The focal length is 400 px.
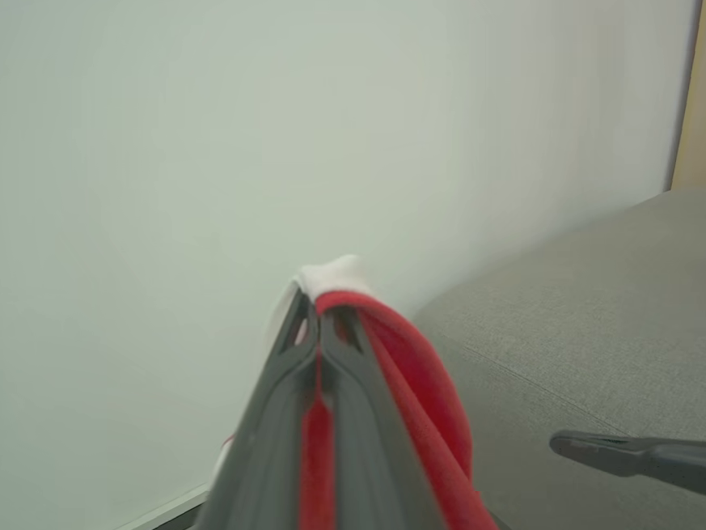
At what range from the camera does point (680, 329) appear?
0.491 metres

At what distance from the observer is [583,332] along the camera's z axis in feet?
1.682

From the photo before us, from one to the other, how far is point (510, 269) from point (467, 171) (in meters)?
0.222

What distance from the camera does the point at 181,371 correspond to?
558mm

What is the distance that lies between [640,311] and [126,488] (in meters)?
0.778

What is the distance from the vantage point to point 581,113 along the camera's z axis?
993 mm

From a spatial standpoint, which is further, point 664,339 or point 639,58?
point 639,58

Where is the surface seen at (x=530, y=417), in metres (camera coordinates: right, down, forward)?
(0.208, 0.179, 0.467)

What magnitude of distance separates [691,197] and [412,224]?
0.678 meters

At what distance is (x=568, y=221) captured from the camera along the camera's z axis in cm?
109.0

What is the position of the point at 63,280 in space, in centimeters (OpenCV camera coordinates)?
(-35.6, 1.8, 44.3)

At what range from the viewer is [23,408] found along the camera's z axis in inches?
17.43

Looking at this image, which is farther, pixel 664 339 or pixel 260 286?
pixel 260 286

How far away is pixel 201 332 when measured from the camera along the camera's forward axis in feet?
1.851

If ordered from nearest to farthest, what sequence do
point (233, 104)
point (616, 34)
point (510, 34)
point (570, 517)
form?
point (570, 517)
point (233, 104)
point (510, 34)
point (616, 34)

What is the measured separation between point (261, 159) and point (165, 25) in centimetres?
19.7

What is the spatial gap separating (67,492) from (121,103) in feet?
1.767

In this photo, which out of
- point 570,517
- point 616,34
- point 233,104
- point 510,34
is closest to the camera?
point 570,517

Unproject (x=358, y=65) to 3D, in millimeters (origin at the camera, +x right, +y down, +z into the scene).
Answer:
(9, -310, 616)

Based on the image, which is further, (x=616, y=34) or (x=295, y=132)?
(x=616, y=34)

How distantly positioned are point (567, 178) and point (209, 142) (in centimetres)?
89.9

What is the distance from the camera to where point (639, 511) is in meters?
0.378

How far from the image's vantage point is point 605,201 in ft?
3.884
